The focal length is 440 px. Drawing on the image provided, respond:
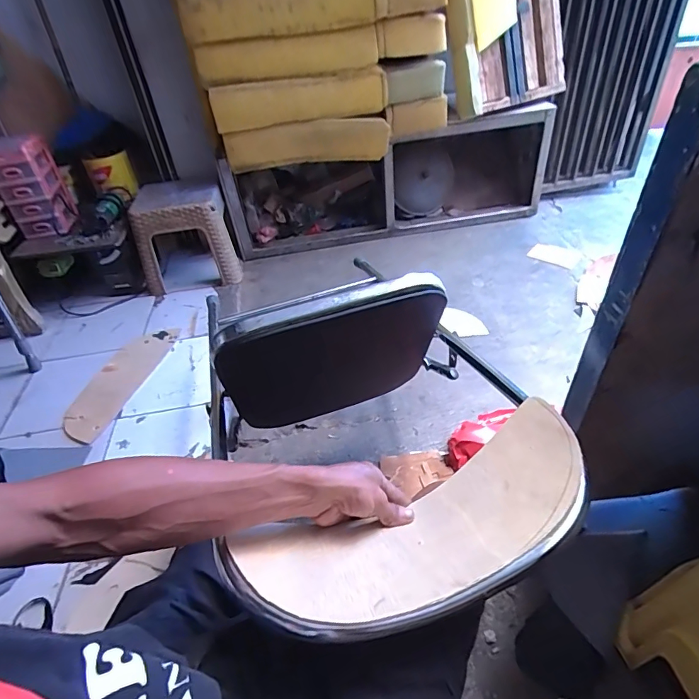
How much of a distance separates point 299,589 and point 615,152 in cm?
243.5

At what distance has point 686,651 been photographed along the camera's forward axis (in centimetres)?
54.5

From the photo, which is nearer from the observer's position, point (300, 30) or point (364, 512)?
point (364, 512)

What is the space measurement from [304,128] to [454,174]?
0.637m

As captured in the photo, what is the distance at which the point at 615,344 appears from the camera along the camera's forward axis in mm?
576

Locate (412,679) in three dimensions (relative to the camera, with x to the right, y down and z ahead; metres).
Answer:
(0.060, 0.316, 0.423)

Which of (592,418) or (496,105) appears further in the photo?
(496,105)

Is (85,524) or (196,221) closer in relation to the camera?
(85,524)

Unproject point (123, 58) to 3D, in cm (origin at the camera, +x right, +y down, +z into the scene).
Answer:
(-63.5, -81.7, 124.1)

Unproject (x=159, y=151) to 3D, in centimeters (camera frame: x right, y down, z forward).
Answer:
(-70.2, -73.2, 163.4)

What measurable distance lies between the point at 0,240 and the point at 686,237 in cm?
158.5

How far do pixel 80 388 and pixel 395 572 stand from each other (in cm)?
110.9

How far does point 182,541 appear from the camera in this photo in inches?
15.78

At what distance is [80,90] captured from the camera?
1.516 m

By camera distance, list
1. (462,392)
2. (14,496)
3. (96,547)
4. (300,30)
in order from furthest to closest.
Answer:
(300,30)
(462,392)
(96,547)
(14,496)

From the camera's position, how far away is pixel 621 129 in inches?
81.28

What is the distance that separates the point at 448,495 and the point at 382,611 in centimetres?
17.6

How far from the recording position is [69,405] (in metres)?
1.162

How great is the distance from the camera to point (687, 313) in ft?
1.819

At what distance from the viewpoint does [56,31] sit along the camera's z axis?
123.5 centimetres

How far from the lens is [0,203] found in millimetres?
1252

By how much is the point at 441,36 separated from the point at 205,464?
4.952ft

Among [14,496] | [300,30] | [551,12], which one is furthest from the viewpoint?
[551,12]
